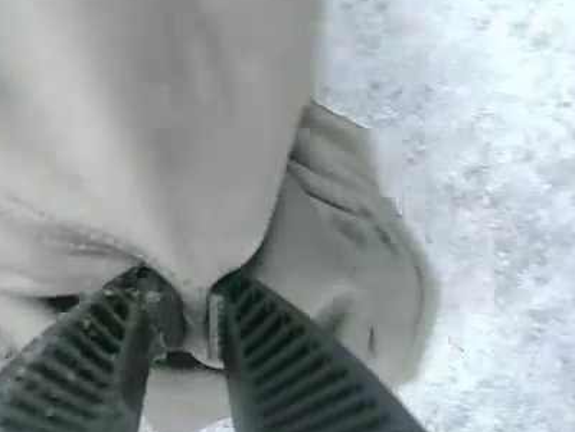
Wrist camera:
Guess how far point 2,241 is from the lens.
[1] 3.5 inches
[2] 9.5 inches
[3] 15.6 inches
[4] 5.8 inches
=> 4
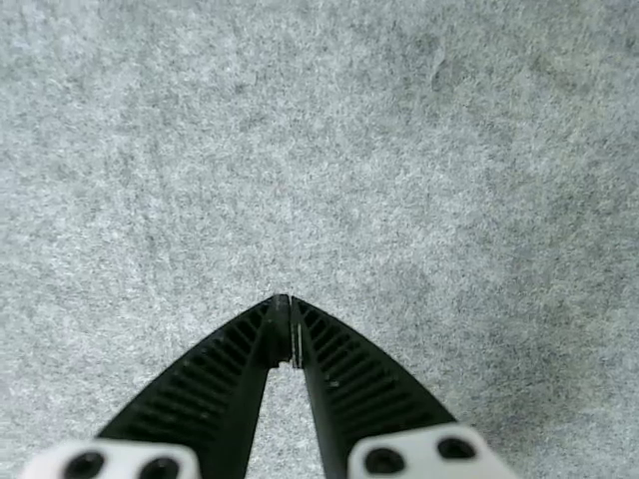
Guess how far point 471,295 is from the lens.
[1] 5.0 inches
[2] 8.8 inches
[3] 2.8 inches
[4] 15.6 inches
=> 2
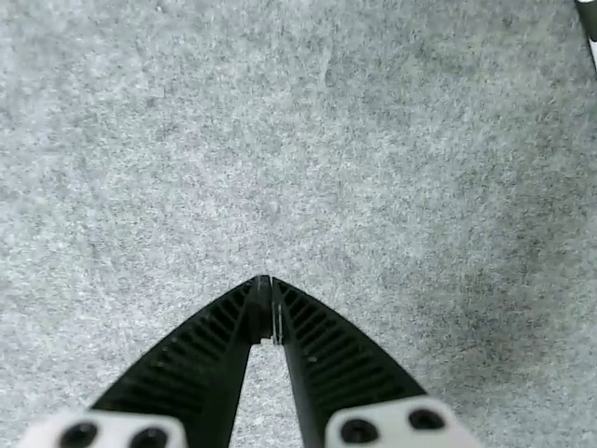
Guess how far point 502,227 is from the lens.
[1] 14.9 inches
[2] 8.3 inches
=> 2
